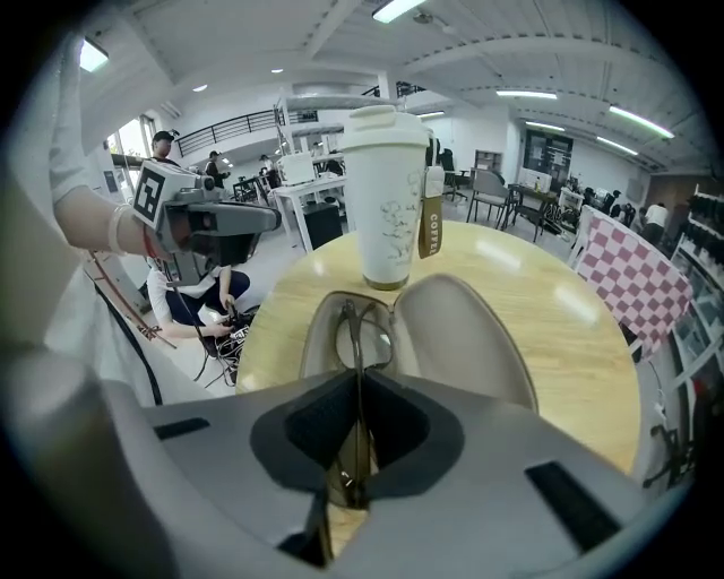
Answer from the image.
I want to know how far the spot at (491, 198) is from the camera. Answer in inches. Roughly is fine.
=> 69 inches
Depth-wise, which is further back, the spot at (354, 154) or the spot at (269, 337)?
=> the spot at (269, 337)
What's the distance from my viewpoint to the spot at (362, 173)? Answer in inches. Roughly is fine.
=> 5 inches
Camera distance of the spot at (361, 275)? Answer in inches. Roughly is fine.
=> 10 inches
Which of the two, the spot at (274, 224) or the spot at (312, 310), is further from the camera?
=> the spot at (312, 310)
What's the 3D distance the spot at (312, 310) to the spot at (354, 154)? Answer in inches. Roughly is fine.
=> 7 inches
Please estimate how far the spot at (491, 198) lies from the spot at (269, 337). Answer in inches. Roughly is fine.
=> 105 inches
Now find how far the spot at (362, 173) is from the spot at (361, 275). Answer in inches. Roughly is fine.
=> 6 inches
